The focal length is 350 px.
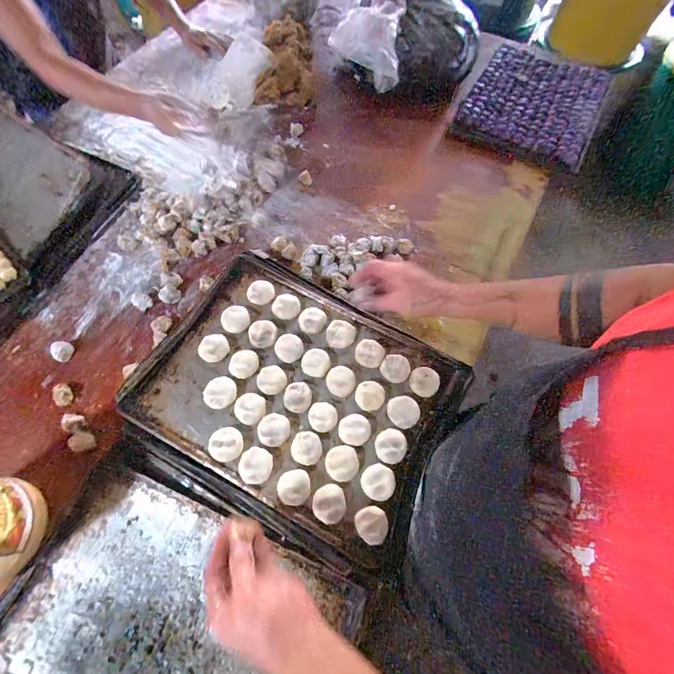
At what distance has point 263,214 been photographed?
774mm

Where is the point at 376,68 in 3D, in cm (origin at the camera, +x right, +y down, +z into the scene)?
(9.3, -64.4, 84.1)

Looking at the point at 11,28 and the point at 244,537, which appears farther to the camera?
the point at 11,28

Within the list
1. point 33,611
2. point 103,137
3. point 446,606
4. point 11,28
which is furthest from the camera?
point 103,137

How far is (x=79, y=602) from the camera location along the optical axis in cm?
48.3

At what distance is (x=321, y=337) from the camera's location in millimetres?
594

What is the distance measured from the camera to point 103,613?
0.479 meters

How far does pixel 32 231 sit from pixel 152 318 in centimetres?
32.2

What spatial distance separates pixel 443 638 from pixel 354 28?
108.5 centimetres

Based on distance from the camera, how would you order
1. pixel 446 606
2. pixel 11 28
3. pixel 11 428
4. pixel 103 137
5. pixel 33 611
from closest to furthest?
pixel 446 606
pixel 33 611
pixel 11 428
pixel 11 28
pixel 103 137

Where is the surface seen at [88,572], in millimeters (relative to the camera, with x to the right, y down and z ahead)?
(-356, 336, 496)

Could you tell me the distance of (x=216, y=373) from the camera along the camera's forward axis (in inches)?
22.46

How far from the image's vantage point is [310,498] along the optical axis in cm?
48.5

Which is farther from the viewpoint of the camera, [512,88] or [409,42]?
[512,88]

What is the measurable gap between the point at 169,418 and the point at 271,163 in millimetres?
601

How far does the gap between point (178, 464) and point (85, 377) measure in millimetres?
251

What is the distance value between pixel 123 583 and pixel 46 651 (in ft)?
0.363

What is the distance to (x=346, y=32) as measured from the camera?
79.3cm

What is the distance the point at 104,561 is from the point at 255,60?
109.8cm

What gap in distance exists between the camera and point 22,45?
704 mm

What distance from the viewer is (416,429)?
52.9cm

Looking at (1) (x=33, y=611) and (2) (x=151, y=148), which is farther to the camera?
(2) (x=151, y=148)

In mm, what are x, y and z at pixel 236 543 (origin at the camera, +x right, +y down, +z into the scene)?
(-111, 229, 387)
